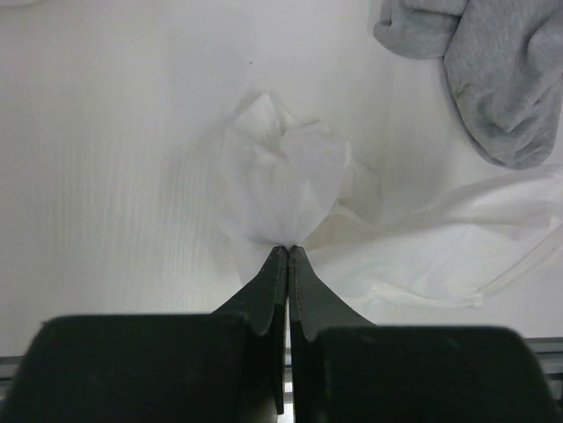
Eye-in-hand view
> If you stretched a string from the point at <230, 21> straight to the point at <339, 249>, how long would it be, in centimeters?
~18.9 centimeters
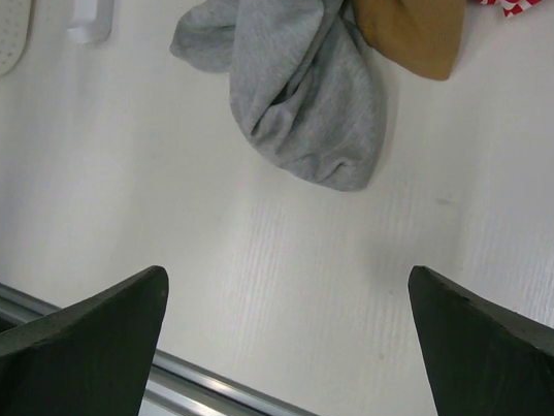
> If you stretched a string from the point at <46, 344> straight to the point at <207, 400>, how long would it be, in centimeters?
~29.7 centimeters
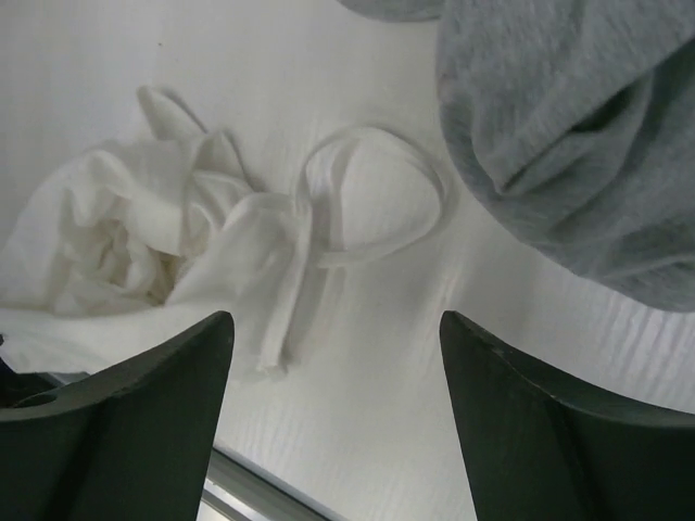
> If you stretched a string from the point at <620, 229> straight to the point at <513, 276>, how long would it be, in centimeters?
~4.6 centimeters
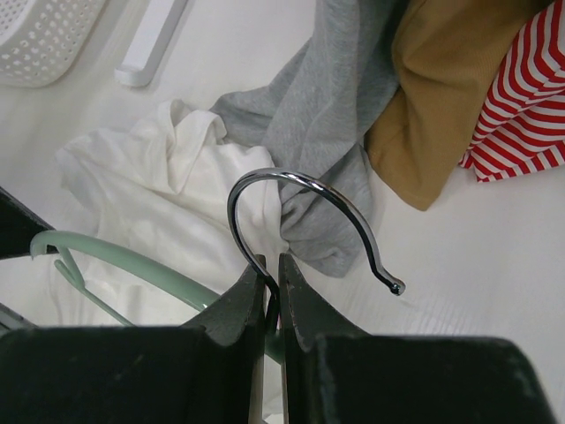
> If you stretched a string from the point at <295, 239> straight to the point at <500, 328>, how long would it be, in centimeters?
~17.9 centimeters
